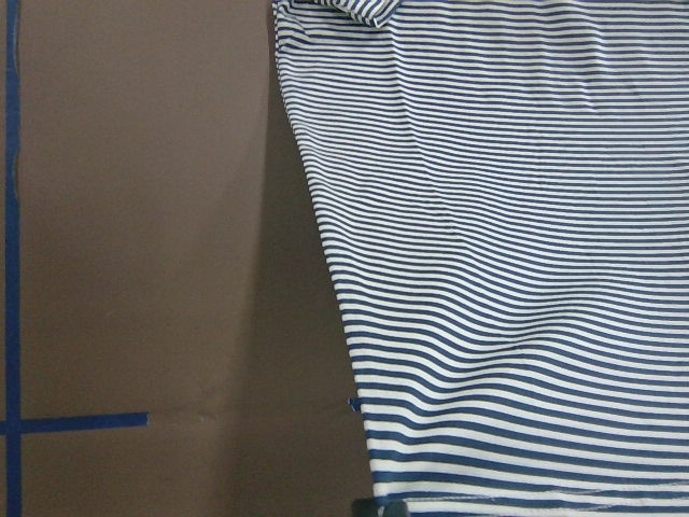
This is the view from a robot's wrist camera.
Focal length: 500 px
Tell me the distance from the camera to the spot at (192,397). Use inches.
14.0 in.

Tell me the distance from the camera to the spot at (593,121). Use inches.
15.8 in.

Tell me the distance from the camera to the spot at (163,377). Use inches.
14.0 in.

Tell me the distance from the camera to the spot at (332,241). Use inches.
12.3 in.

Tell me the distance from the camera to the spot at (106,205). Use inches.
14.2 in.

Tell me the distance from the camera to the spot at (211,189). Use inches.
14.5 in.

If I drew a straight line from the spot at (211,189) to the spot at (193,103), how long would it be, in inches?
2.6 in.

